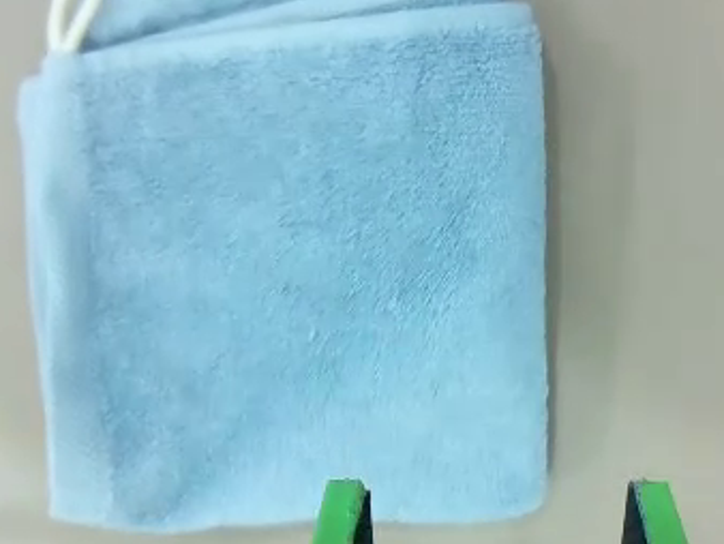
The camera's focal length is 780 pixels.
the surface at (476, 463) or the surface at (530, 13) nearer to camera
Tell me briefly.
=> The surface at (530, 13) is the nearer one.
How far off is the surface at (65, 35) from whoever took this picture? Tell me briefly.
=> Somewhere near 0.268 m.
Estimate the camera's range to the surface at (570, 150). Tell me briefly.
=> Its depth is about 0.232 m.
